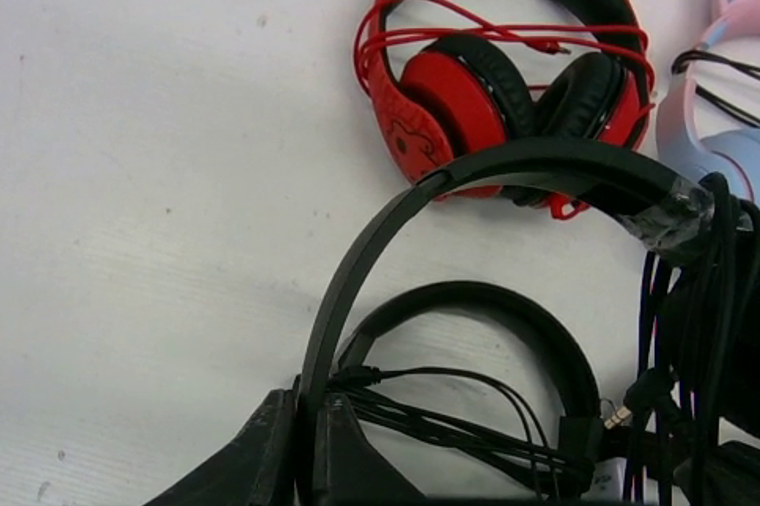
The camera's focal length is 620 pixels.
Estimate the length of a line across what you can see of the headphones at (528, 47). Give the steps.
True size ~ 16.4 cm
Opposite edges: (358, 75), (641, 30)
Size in pixels = sqrt((641 - 358)**2 + (75 - 30)**2) = 287 px
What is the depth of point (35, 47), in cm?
35.9
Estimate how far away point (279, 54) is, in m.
0.376
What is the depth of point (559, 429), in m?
0.374
